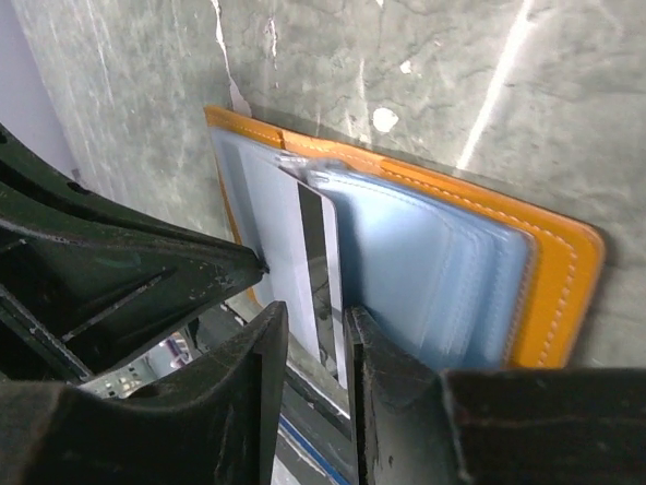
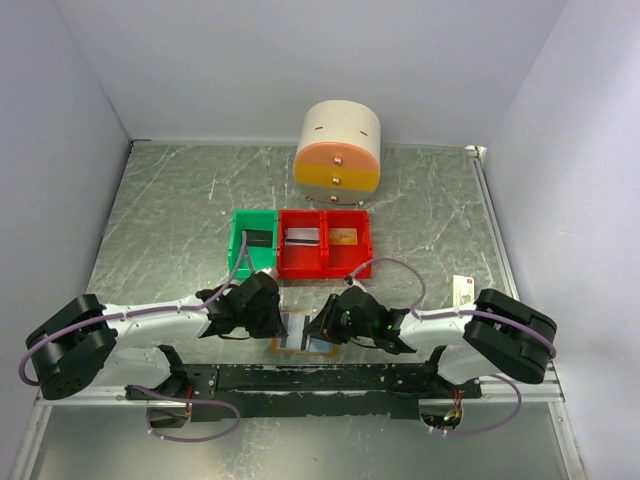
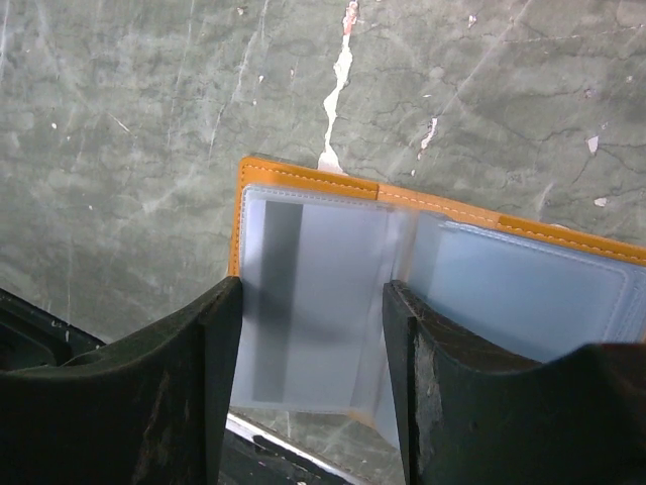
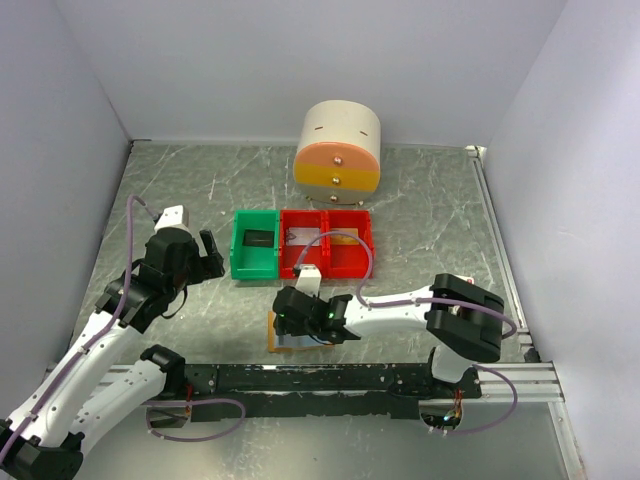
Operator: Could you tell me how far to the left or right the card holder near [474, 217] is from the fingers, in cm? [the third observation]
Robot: Right 5.1cm
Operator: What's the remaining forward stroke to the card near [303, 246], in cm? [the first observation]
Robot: 1.6cm
